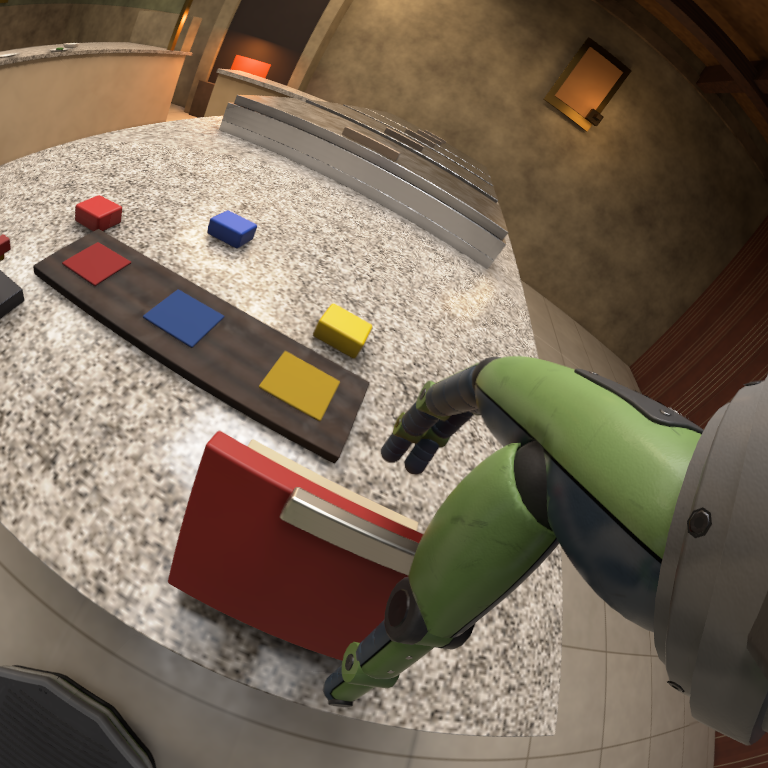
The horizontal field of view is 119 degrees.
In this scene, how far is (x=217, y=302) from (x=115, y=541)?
1.110 feet

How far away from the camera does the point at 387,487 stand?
43.1 cm

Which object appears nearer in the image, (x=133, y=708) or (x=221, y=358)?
(x=221, y=358)

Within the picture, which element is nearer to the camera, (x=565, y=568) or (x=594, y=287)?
(x=565, y=568)

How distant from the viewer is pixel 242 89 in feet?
9.213

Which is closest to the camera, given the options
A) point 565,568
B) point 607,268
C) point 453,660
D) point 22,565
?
point 453,660

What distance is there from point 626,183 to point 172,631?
5412 mm

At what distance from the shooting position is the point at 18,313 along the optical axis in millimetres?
304

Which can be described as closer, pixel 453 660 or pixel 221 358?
pixel 453 660

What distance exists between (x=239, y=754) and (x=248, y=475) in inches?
48.67

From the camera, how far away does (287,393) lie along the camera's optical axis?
16.82 inches

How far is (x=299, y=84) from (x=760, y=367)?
21.301 ft

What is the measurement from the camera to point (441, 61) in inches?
125.82

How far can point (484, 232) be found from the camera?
108.2cm

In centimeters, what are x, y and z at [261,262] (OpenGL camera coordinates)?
(-21.5, 21.4, -60.3)

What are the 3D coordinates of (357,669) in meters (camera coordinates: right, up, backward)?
(-0.009, -0.099, -0.101)

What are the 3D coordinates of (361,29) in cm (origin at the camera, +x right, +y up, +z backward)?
(-27.7, 436.1, -306.1)

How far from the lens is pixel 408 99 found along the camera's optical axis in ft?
11.813

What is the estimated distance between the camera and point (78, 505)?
244 mm

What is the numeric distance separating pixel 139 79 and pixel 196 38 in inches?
76.28

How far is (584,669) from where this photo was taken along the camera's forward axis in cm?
132.5

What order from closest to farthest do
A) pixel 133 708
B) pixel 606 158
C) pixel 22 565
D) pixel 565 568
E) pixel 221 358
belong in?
pixel 221 358, pixel 133 708, pixel 22 565, pixel 565 568, pixel 606 158

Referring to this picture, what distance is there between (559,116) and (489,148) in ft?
3.315
